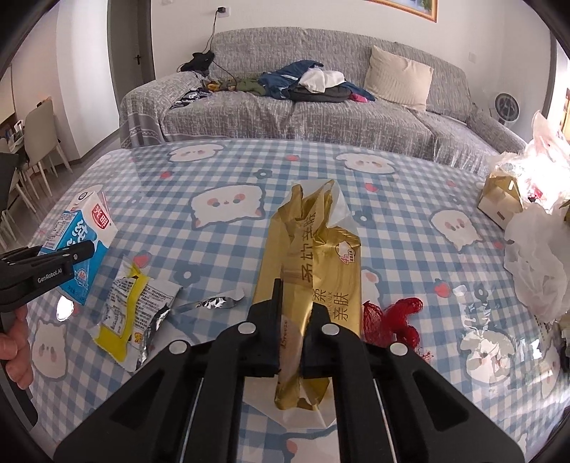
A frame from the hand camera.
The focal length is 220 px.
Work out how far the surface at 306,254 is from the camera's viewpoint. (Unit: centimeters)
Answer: roughly 11.5 cm
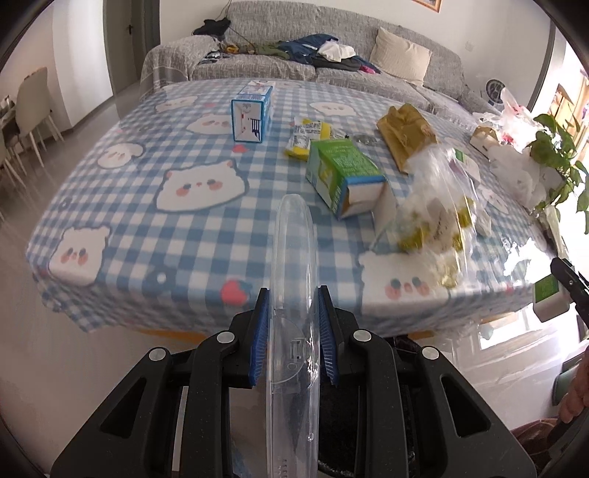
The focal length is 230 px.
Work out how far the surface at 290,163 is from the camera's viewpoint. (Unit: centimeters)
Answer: roughly 26.6 cm
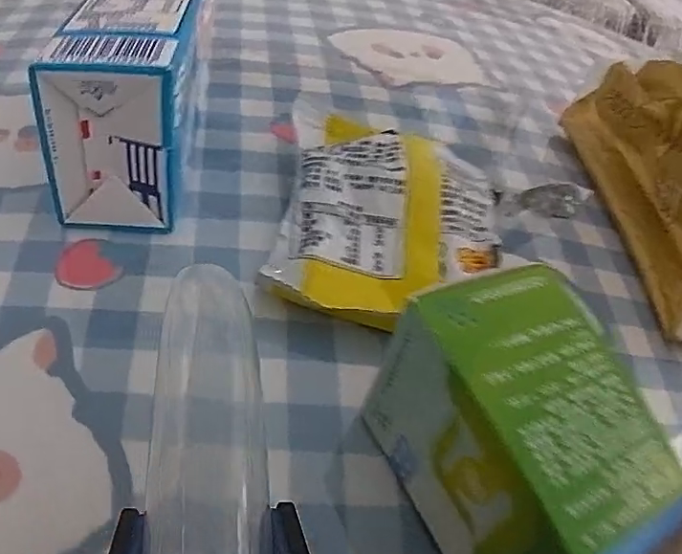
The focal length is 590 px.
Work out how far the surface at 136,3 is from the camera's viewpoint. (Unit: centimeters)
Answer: roughly 18.0 cm
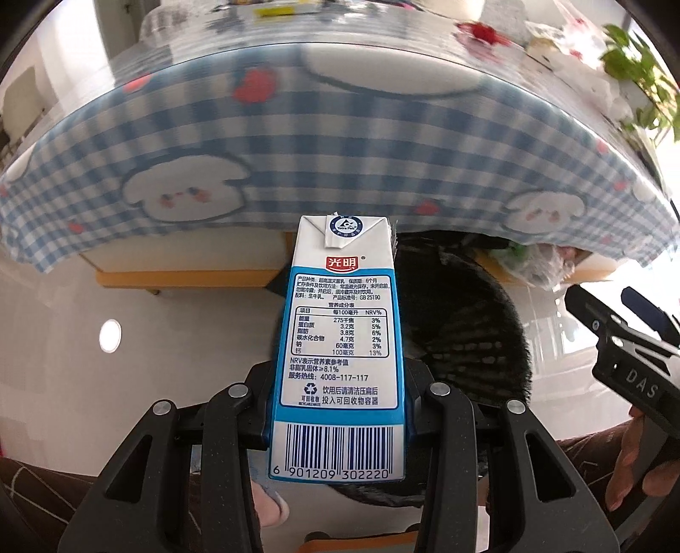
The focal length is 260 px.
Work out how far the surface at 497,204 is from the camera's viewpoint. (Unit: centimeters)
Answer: roughly 19.3 cm
